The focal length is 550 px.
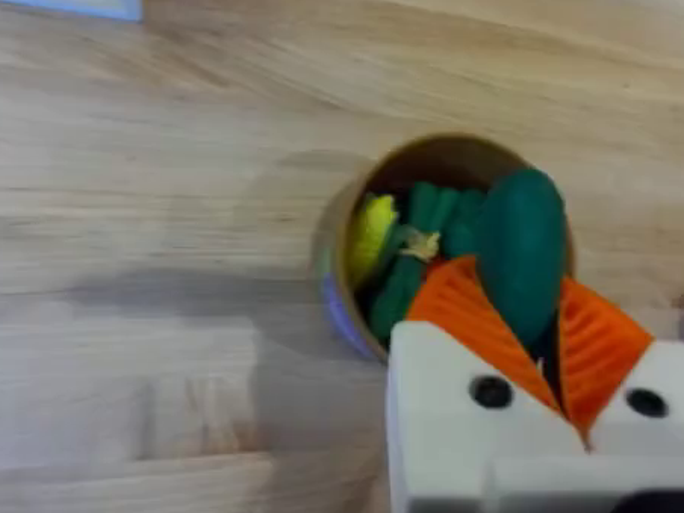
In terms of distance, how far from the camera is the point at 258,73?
15.11 inches

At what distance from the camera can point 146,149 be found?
35.6cm

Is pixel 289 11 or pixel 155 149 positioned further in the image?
pixel 289 11

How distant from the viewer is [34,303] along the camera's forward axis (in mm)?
326

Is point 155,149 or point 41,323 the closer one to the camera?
point 41,323

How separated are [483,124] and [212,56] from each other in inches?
8.07

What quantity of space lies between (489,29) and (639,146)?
0.538 feet

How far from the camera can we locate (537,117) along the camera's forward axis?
0.439m

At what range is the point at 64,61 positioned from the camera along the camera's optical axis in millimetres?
353

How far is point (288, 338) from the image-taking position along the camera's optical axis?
359mm

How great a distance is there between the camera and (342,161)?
0.389 m

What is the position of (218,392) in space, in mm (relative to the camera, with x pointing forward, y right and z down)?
(342, -75, 84)

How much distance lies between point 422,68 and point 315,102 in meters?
0.092

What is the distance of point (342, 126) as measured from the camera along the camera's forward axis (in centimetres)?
39.4

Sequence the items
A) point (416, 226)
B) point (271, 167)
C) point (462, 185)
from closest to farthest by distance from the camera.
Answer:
point (416, 226)
point (462, 185)
point (271, 167)

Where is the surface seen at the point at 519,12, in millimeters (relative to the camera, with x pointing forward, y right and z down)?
(451, 148, -203)

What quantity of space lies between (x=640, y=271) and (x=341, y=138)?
0.269 m

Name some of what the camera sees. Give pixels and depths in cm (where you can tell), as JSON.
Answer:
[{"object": "bucket", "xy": [345, 309], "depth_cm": 28.0}, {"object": "vegetable", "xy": [522, 254]}, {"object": "table", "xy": [93, 179], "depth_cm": 34.5}]
